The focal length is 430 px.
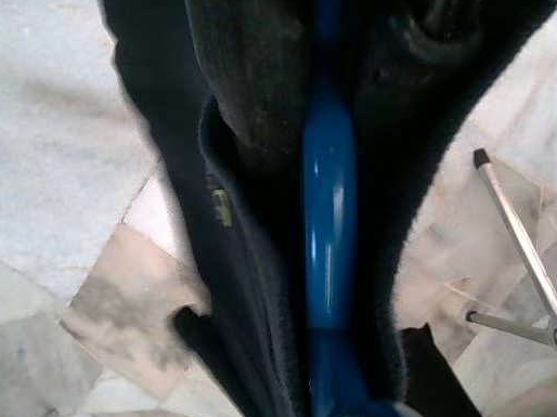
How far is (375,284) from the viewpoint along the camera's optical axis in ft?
0.24

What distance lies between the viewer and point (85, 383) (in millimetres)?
1041

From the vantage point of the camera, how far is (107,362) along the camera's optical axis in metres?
1.01

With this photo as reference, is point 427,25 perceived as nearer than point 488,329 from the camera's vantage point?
Yes

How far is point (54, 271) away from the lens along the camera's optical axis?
879mm

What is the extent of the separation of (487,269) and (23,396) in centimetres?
114.3

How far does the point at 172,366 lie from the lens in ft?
3.44

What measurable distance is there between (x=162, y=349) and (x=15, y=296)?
0.32 m

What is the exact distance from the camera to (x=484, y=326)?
1027 millimetres

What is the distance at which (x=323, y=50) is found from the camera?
0.219ft

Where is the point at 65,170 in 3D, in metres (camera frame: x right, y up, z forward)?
(-0.375, 0.067, 0.783)

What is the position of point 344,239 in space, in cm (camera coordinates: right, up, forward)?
(1.1, -0.5, 7.0)

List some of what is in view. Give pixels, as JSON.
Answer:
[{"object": "blue hanger", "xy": [327, 218]}]

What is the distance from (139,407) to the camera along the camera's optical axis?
1.10 m

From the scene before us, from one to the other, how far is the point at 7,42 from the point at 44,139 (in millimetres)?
155

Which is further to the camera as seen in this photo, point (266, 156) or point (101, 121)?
point (101, 121)

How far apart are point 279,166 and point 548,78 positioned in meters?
0.91
